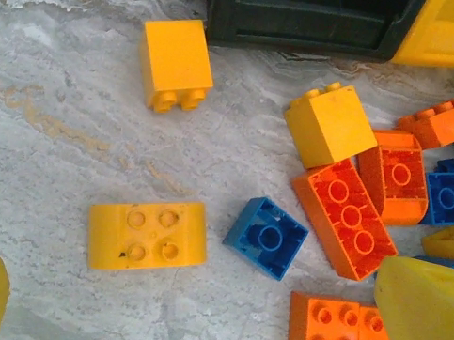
(1) In the camera view, which way is the small blue block at (x=266, y=238) from the flat yellow brick at (x=146, y=236): left or right?
Options: right | left
Solution: right
(2) the move from the yellow cube at (x=177, y=65) to the flat yellow brick at (x=146, y=236) in camera left/right, up/down, forward/back?
Options: left by 2cm, then up by 9cm, then back by 1cm | left by 2cm, then down by 9cm, then back by 1cm
Solution: left by 2cm, then down by 9cm, then back by 1cm
(3) quick one: in the image, would the yellow cube at (x=177, y=65) go down or up to get to the small blue block at (x=266, y=238)?
Options: down | up
Solution: down
